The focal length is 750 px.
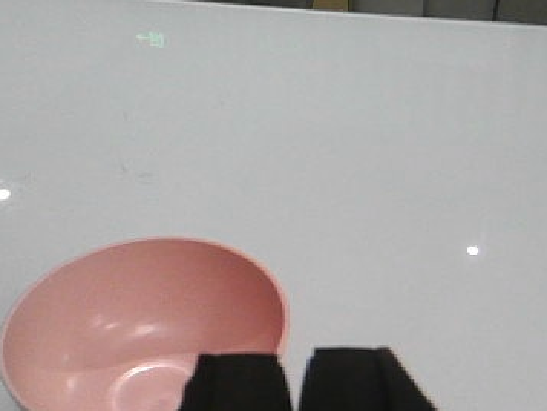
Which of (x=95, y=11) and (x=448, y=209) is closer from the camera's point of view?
(x=448, y=209)

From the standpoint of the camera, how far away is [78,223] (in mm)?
523

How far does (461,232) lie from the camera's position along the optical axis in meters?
0.511

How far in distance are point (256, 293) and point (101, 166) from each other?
0.808 feet

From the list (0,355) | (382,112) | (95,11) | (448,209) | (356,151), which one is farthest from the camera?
(95,11)

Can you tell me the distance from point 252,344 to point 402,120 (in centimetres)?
32.2

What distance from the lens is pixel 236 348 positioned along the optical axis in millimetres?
394

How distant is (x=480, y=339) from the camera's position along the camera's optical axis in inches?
16.78

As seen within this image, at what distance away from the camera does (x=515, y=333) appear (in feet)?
1.409

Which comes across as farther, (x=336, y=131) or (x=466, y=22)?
(x=466, y=22)

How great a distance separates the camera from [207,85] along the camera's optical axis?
2.321 feet

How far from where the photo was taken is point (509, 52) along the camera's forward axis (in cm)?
76.0

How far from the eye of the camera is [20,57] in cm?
76.5

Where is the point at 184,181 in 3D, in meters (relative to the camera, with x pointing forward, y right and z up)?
(0.568, -0.067, 0.018)

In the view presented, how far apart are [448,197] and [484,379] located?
17.6 cm

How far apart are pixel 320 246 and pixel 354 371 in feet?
1.301

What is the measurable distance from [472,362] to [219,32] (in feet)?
1.693

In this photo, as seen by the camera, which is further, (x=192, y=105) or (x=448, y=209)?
(x=192, y=105)

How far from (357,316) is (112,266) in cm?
14.5

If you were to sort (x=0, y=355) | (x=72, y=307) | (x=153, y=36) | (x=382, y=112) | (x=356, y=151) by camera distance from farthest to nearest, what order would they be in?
(x=153, y=36)
(x=382, y=112)
(x=356, y=151)
(x=72, y=307)
(x=0, y=355)

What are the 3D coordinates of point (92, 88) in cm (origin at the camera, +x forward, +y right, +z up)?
(70.4, -16.8, 10.9)

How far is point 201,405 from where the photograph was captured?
9.6cm

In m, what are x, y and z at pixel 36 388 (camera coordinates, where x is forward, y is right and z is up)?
(0.353, -0.110, -0.085)
